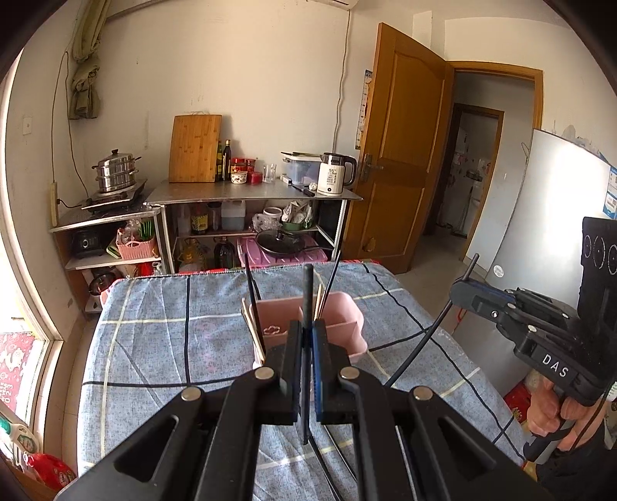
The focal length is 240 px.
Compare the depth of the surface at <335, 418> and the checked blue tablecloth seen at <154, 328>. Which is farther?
checked blue tablecloth seen at <154, 328>

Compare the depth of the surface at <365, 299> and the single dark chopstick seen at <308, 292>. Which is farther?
surface at <365, 299>

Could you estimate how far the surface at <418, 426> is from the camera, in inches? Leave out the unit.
2.1

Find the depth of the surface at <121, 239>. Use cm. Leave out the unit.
97.9

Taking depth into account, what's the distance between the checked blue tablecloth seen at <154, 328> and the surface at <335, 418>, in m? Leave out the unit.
0.465

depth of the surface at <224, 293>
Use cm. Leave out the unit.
52.1

